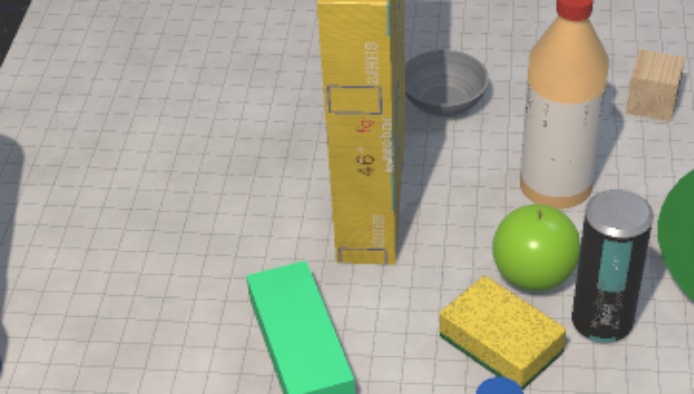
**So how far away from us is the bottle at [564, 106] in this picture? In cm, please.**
110

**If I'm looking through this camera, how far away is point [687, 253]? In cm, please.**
112

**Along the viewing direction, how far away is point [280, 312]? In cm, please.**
106

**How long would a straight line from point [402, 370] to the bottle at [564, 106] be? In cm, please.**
27

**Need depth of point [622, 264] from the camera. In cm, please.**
99

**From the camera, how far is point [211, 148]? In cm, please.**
126

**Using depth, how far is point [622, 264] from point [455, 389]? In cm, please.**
17

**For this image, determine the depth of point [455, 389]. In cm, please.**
103

